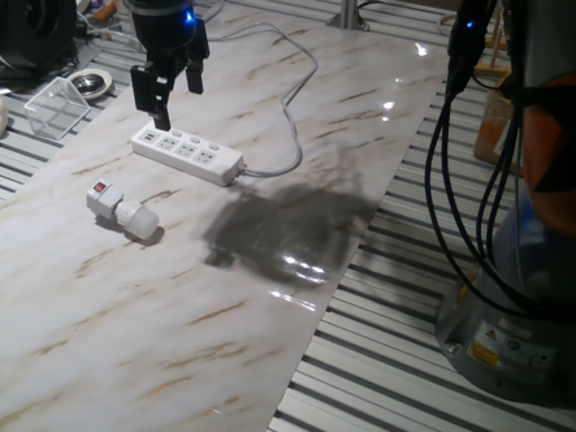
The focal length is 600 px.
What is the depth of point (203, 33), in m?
0.812
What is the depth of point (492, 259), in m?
0.701
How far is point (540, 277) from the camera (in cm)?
66.3
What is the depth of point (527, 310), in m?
0.679
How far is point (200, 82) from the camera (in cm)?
85.1
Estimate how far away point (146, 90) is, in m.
0.741
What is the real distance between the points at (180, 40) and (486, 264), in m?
0.456
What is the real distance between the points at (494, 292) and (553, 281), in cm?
6.6
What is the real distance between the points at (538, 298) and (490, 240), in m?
0.087
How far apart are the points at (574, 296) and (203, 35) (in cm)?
56.2
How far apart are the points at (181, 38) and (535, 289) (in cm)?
50.5
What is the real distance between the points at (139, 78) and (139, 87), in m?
0.013
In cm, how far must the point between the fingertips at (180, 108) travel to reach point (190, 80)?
4.7
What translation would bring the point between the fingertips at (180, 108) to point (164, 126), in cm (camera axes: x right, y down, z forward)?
-1.6, 3.2, -3.7
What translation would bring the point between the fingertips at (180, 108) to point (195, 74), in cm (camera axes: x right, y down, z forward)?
2.2, -4.8, 0.1
